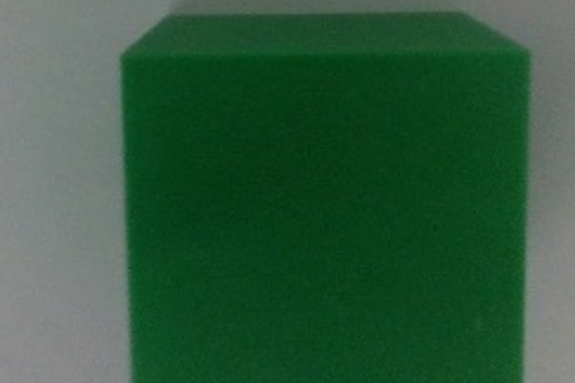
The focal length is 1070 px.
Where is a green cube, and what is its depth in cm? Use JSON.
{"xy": [327, 126], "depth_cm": 12.9}
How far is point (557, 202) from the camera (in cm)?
18.1
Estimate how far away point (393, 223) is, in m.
0.131
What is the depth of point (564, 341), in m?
0.186
